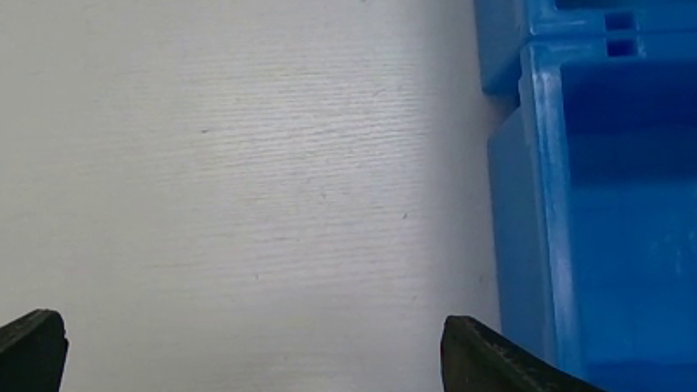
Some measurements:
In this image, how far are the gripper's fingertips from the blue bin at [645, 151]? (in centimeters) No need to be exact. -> roughly 31 cm
